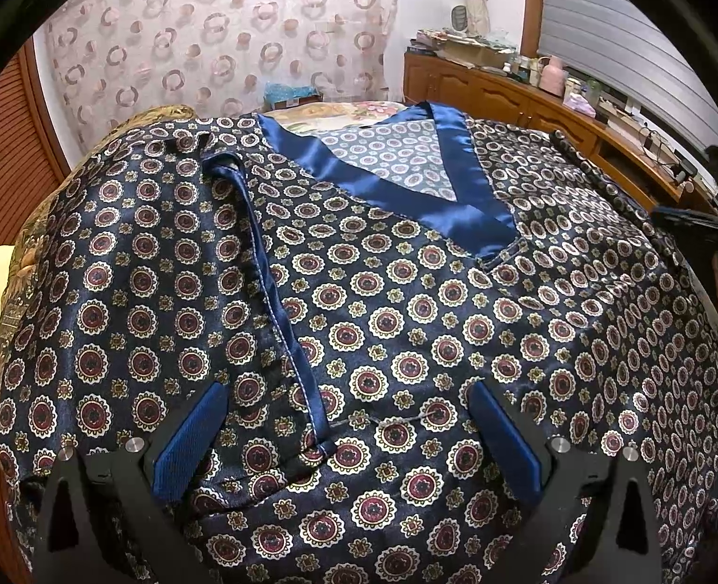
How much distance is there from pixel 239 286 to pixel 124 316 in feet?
0.18

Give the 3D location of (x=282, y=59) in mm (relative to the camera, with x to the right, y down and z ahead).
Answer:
(-435, -1396, 1297)

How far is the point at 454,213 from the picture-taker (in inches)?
6.97

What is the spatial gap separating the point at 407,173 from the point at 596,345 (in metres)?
0.17

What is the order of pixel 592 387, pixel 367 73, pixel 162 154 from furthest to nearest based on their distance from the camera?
pixel 367 73 > pixel 162 154 > pixel 592 387

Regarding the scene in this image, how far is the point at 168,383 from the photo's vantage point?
9.3 cm

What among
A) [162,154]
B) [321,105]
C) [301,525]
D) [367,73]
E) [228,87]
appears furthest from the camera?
[367,73]

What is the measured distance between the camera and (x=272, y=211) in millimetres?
161

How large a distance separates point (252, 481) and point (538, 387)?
0.12 meters

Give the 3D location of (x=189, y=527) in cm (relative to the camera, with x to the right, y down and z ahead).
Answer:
(-5.9, 8.2, 6.4)

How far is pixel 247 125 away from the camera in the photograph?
20.2 cm

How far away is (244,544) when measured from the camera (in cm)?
6.5

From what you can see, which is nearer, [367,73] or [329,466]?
[329,466]

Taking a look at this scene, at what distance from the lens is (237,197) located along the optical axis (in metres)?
0.15

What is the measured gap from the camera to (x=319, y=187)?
0.19m

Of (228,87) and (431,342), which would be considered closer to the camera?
(431,342)

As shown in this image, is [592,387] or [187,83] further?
[187,83]

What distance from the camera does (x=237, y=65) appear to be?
1.21 m

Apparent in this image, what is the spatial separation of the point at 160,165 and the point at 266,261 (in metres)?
0.09

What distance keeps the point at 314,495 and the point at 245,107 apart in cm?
191.6

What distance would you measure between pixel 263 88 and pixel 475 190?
70.10 inches

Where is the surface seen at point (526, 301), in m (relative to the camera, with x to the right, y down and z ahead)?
(0.088, 0.004, 0.136)

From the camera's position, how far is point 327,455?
90mm
